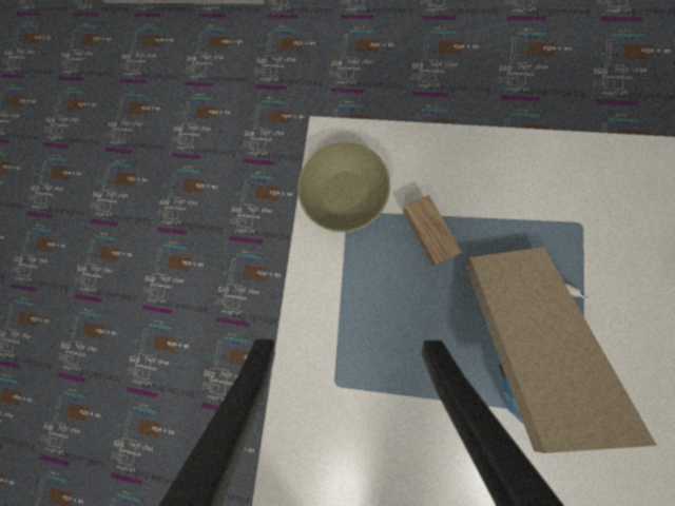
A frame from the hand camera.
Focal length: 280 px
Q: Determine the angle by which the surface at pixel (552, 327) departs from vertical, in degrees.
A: 64 deg
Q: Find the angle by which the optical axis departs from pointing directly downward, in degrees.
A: 9 deg
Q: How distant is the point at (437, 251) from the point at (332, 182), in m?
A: 0.17m
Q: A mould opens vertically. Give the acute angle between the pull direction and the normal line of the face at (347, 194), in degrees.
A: 0 deg
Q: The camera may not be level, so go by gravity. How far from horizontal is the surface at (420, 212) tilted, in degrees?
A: 0 deg
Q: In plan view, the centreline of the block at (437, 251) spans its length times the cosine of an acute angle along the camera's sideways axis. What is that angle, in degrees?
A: 64 deg
